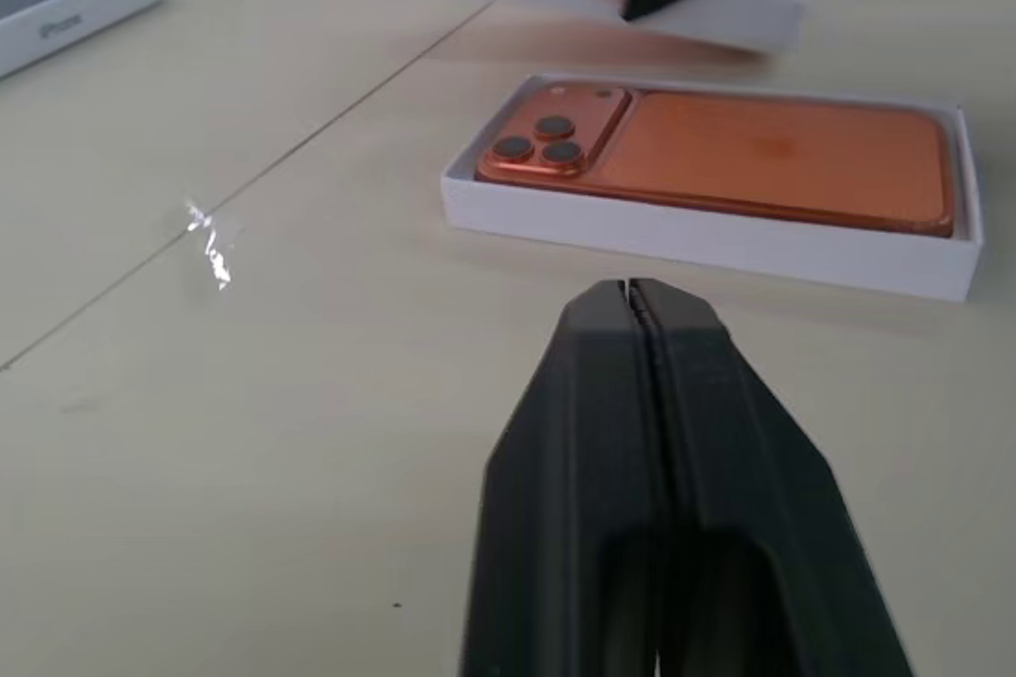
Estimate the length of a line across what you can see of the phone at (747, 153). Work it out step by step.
Physical size ≈ 15.6 cm
Endpoints: (502, 126), (953, 176)
Size in pixels = sqrt((953 - 502)^2 + (176 - 126)^2) = 454 px
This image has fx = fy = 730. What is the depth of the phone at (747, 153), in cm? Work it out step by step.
Distance from the camera = focal length * physical size / size in pixels = 730 * 15.6 / 454 = 25.1 cm
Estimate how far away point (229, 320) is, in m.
0.239
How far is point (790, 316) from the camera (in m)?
0.214
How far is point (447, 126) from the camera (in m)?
0.332
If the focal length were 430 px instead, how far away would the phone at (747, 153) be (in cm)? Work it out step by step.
Distance from the camera = focal length * physical size / size in pixels = 430 * 15.6 / 454 = 14.8 cm
